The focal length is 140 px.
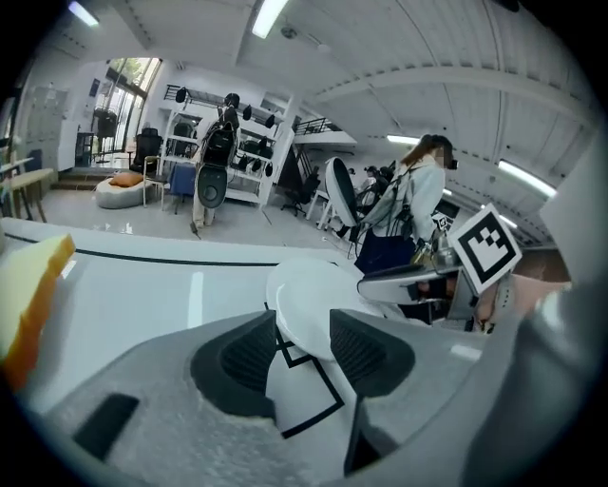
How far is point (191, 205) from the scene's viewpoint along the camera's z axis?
1.894 meters

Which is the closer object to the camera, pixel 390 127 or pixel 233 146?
pixel 233 146

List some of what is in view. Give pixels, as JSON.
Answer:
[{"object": "plate", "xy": [315, 296]}]

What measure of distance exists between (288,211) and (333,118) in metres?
2.792

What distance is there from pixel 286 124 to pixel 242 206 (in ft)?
6.626

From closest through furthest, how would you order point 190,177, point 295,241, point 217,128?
point 217,128
point 190,177
point 295,241

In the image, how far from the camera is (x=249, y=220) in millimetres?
2258

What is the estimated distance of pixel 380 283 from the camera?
0.166 metres

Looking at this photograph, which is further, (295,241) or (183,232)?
(295,241)

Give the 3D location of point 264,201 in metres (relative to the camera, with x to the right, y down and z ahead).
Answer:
(-0.937, -0.914, 3.247)

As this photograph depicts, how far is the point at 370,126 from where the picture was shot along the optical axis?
9.881ft

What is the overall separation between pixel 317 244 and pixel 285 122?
2.689 meters

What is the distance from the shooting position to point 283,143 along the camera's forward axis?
8.893ft

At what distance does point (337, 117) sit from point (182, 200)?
3.994m

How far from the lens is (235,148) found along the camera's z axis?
4.067 feet

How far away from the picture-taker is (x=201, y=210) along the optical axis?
1.456 m

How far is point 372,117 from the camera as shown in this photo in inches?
99.50

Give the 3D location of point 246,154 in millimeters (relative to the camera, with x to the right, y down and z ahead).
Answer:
(-1029, -1521, 2234)
